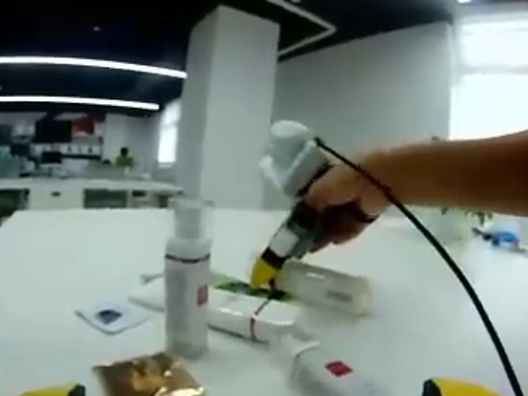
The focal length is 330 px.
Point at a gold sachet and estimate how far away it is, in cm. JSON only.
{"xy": [147, 384], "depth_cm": 20.5}
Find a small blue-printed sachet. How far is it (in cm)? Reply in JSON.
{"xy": [109, 314], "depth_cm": 30.3}
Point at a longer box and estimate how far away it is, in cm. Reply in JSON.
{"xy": [332, 289], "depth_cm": 35.9}
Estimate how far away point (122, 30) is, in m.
3.22
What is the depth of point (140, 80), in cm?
496.1
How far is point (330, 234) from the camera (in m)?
0.39
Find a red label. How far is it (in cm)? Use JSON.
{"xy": [340, 370], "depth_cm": 19.6}
